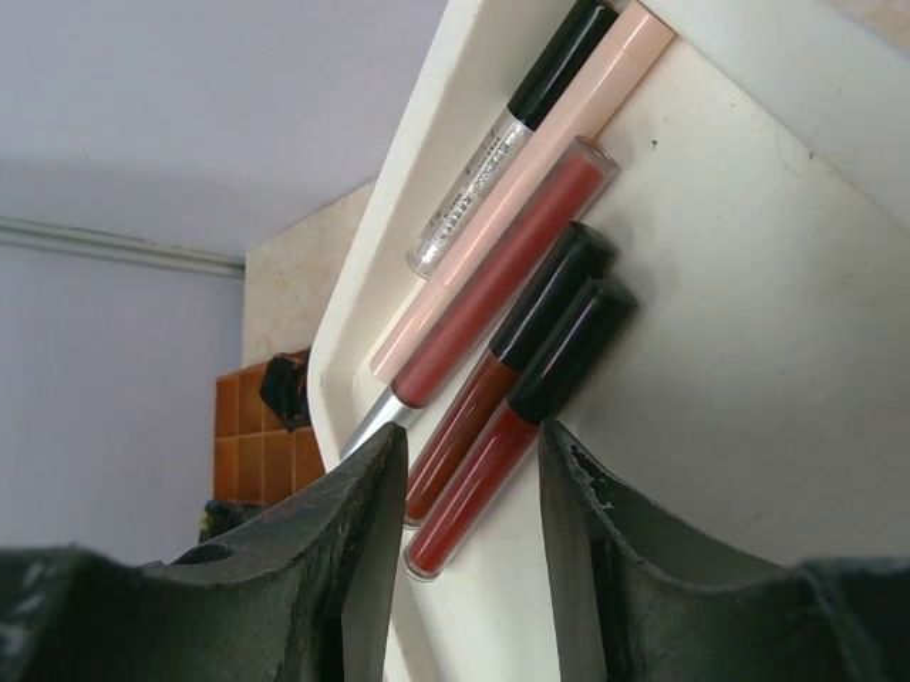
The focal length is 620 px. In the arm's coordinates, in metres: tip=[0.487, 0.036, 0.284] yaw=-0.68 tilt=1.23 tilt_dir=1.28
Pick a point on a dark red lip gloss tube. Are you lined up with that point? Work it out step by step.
Dark red lip gloss tube: at (592, 323)
Spot straight below the gripper: (503, 431)
Error right in the picture ≈ 0.030 m
Error up in the picture ≈ 0.024 m
Picture right, in the arm's axes = (cos(yaw), sin(yaw)) = (cos(-0.68), sin(-0.68)) = (0.778, -0.629)
Picture up, in the arm's axes = (-sin(yaw), cos(yaw)) = (0.629, 0.778)
Move = error right × picture right + error up × picture up = 0.030 × (0.778, -0.629) + 0.024 × (0.629, 0.778) = (0.038, 0.000) m
New position = tip + move = (0.487, 0.036) + (0.038, 0.000) = (0.525, 0.036) m
Distance to move = √(0.038² + 0.000²) = 0.038 m
Lined up (within 0.02 m)? 0.038 ≥ 0.02, so no
